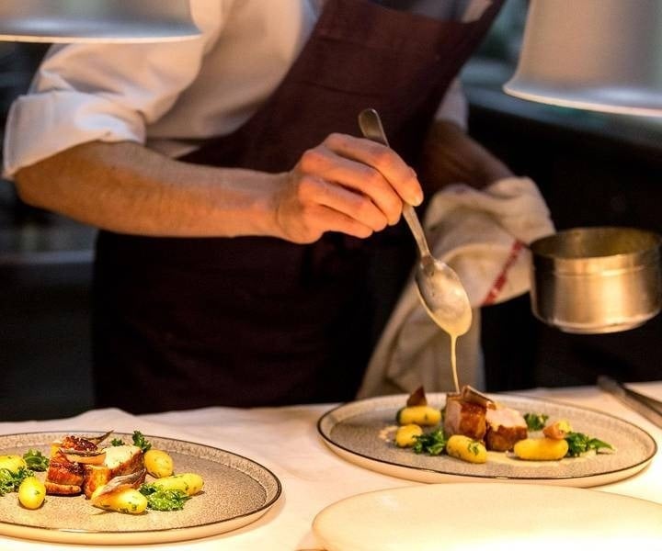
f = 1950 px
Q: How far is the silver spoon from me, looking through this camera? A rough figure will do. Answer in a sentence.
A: Looking through the camera, the silver spoon is about 1.7m away.
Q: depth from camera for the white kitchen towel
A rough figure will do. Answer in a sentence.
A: The white kitchen towel has a depth from the camera of 2.0m.
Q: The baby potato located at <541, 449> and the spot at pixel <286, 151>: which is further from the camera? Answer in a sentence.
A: Comparing how far the baby potato located at <541, 449> and the spot at pixel <286, 151> are from the camera, the farther is the spot at pixel <286, 151>.
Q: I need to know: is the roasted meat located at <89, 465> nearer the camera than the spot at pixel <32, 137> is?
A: yep
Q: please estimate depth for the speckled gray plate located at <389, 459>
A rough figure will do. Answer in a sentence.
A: From the viewpoint of this photo, the speckled gray plate located at <389, 459> is 1.6m away.
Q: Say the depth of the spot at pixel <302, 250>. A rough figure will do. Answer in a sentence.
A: Measured from the camera, the spot at pixel <302, 250> is 2.0m away.
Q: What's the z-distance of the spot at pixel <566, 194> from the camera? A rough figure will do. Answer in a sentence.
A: The spot at pixel <566, 194> lies at roughly 2.6m from the camera.
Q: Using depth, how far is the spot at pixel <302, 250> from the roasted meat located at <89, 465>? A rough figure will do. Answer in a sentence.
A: The straight-line distance between the spot at pixel <302, 250> and the roasted meat located at <89, 465> is 0.6m.
